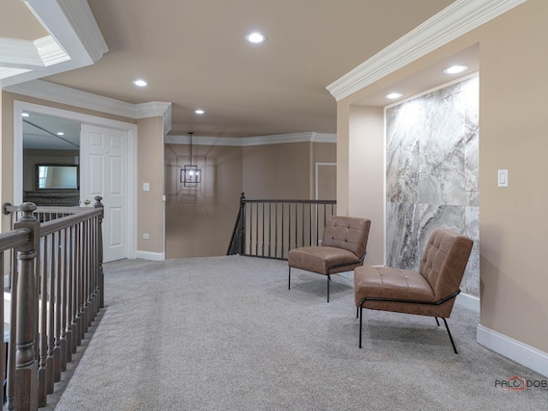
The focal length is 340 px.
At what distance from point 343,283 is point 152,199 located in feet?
10.8

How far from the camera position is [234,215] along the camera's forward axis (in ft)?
28.6

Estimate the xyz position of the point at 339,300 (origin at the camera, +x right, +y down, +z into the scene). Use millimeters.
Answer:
(658, 957, 3430)

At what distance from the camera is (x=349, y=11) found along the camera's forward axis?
8.57 feet

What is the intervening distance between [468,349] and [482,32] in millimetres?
2242

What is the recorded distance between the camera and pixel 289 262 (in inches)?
147

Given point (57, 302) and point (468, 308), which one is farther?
point (468, 308)

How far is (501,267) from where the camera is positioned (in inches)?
88.7

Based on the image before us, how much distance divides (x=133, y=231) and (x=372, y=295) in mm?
4407

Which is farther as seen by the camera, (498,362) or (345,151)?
(345,151)

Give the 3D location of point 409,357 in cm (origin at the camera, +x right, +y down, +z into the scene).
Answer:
(89, 100, 224)

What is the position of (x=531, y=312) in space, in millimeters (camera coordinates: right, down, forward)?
(1566, 651, 2062)

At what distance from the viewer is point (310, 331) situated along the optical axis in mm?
2664

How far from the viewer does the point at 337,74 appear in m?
3.98

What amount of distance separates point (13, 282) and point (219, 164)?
23.7ft

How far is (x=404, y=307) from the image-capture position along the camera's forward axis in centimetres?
232

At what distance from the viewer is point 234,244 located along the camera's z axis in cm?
732

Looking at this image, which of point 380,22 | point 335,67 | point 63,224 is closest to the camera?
point 63,224

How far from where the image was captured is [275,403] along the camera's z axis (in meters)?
1.76

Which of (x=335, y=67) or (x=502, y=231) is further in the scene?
(x=335, y=67)

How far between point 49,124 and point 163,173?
98.0 inches

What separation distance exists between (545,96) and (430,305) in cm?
145

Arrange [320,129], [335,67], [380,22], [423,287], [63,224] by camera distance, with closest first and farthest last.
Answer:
[63,224]
[423,287]
[380,22]
[335,67]
[320,129]
